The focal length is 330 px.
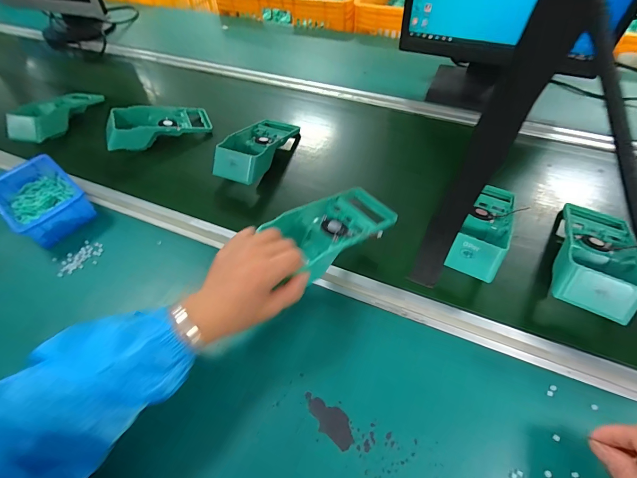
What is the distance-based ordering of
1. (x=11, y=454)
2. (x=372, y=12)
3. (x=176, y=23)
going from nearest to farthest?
(x=11, y=454) < (x=372, y=12) < (x=176, y=23)

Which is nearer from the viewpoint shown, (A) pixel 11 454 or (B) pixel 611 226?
(A) pixel 11 454

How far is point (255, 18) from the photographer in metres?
1.044

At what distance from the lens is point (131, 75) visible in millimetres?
918

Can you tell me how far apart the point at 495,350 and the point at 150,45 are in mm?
1328

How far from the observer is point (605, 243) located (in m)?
0.435

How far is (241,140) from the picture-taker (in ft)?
1.962

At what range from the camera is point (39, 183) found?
0.519 m

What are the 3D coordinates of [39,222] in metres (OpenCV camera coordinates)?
(-0.394, -0.023, 0.461)

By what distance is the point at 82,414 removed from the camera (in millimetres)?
254

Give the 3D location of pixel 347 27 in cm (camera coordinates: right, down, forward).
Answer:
(8.2, -60.6, 93.9)

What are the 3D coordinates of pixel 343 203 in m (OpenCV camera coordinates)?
(0.034, -0.047, 0.437)

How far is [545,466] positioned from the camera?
30.4 centimetres

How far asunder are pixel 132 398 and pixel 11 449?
76mm

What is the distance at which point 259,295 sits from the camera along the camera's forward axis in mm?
310

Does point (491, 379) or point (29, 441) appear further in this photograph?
point (491, 379)

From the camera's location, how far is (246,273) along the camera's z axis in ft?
1.013

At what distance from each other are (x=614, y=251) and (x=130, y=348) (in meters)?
0.566

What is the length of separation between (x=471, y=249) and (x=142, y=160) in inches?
23.88

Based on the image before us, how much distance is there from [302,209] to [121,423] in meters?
0.279

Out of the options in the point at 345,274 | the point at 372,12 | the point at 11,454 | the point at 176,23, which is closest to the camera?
the point at 11,454

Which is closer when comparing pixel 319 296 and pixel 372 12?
pixel 319 296

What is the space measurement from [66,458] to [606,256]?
607 millimetres
